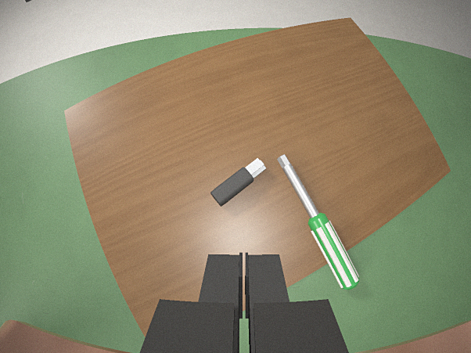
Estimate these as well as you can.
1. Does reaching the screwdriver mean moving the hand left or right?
right
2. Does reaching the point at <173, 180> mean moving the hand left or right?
left
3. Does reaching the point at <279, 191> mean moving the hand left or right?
right
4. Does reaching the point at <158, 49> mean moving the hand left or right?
left
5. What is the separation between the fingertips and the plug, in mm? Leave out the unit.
118
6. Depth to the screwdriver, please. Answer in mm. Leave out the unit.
209
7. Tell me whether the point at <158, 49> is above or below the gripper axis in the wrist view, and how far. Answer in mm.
134 up
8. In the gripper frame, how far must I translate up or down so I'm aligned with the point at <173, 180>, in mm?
4 up
